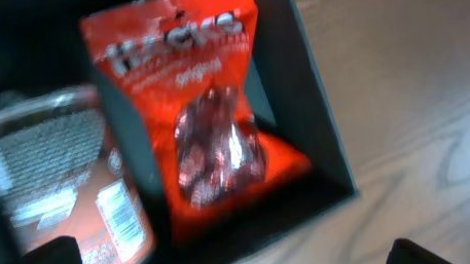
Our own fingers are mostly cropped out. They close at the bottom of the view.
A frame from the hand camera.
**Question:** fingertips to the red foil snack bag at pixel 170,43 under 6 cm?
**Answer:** Nope

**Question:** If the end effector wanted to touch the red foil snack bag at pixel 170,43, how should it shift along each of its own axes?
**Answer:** Left: 3.6 cm, up: 3.4 cm, forward: 13.8 cm

